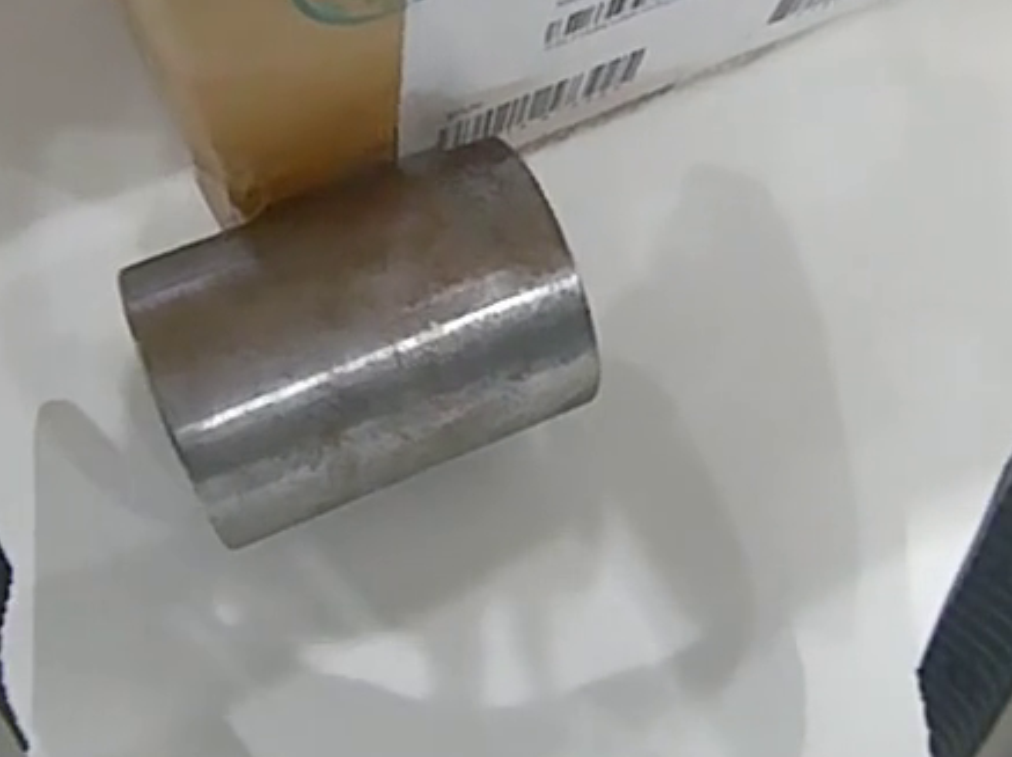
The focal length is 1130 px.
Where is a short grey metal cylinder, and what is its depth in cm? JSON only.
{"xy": [362, 371], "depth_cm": 13.6}
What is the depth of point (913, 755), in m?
0.162
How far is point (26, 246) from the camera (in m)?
0.168
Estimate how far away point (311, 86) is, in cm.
12.2
